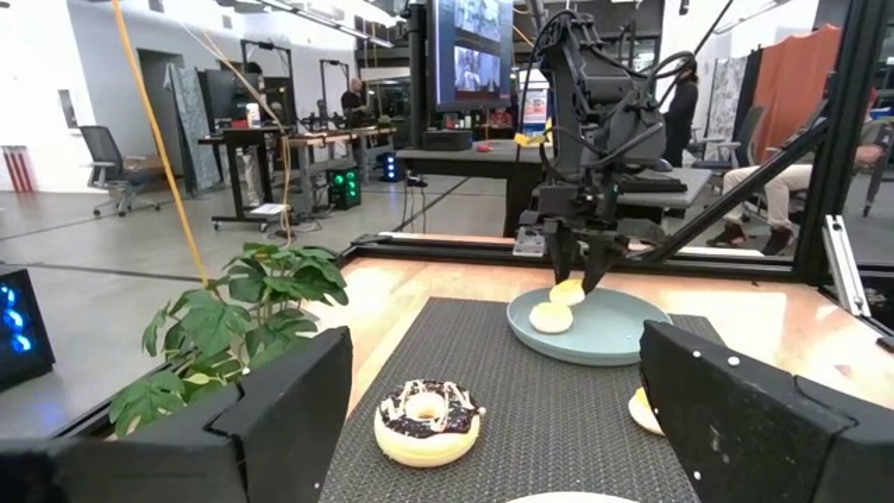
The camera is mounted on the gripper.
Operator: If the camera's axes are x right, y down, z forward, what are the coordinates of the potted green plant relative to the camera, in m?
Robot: [-0.173, 0.052, 0.358]
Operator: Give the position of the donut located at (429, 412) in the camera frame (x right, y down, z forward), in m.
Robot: [-0.017, 0.122, 0.354]
